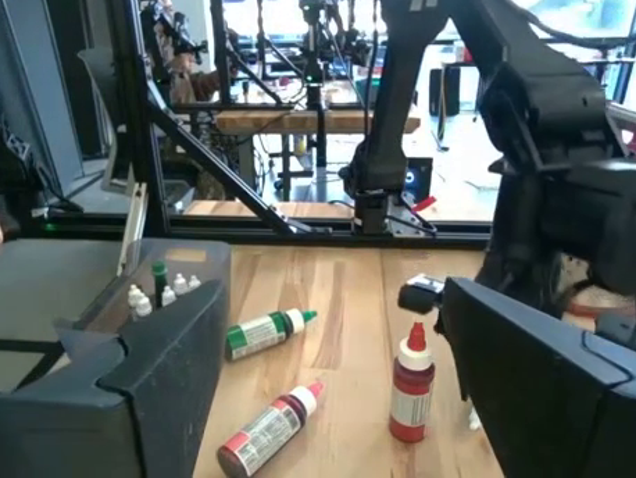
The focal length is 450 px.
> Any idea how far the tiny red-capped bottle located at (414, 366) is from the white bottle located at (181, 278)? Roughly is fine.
0.33 metres
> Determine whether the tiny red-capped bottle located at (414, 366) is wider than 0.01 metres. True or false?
true
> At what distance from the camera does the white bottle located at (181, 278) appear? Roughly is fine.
0.58 metres
